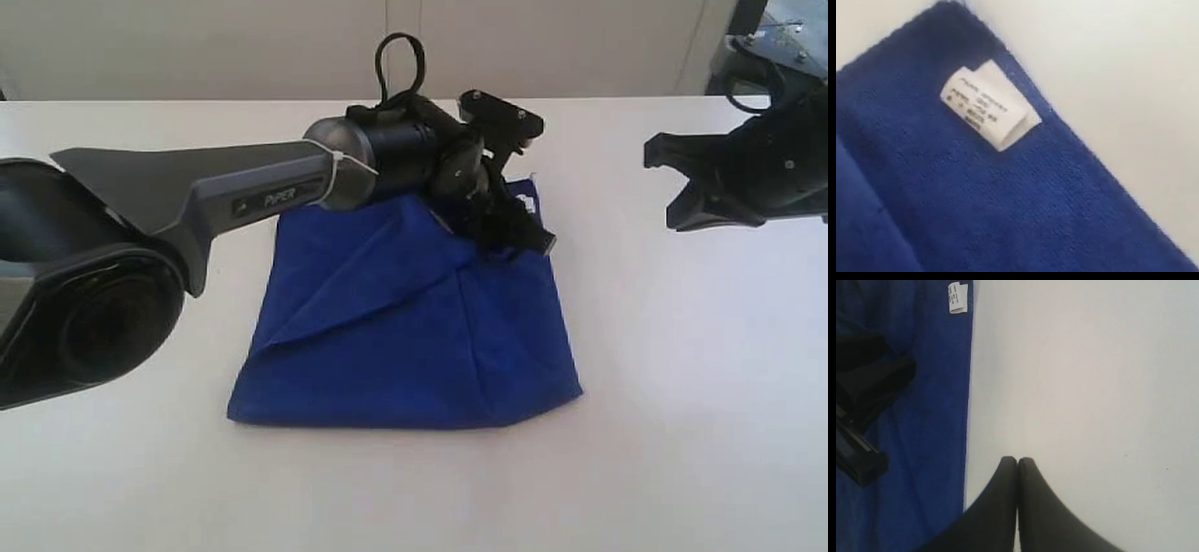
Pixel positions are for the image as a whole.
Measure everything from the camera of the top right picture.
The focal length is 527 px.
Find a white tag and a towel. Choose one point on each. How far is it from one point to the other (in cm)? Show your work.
White tag: pixel (990, 105), depth ≈ 15.0 cm
Towel: pixel (1050, 226), depth ≈ 14.3 cm
Gap in the image plane ≈ 3.8 cm
Depth gap = 15.0 − 14.3 = 0.7 cm
Distance = √(gap in the image plane² + depth gap²) = √(3.8² + 0.7²) = 3.9 cm
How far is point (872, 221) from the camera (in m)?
0.15
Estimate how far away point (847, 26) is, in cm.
18.5
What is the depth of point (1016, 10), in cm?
17.3
